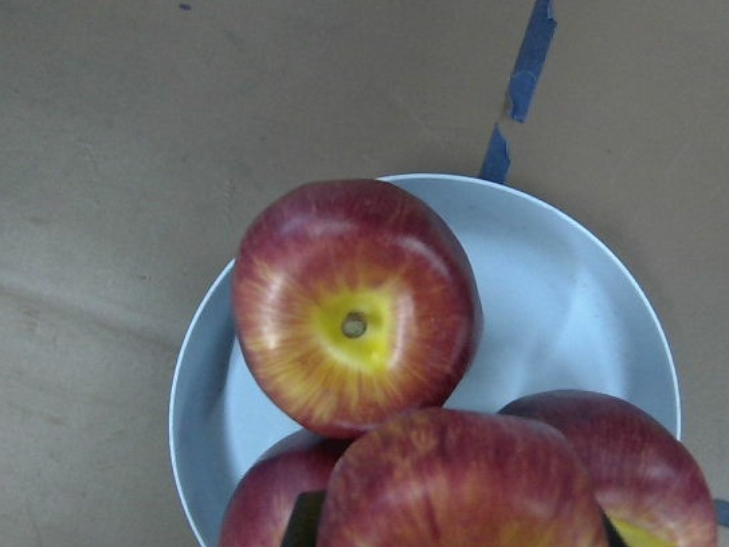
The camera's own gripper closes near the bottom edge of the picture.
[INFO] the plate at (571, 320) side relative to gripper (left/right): Right.
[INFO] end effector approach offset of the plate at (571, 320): 7.8 cm.
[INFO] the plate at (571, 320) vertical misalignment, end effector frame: Up 4.3 cm.
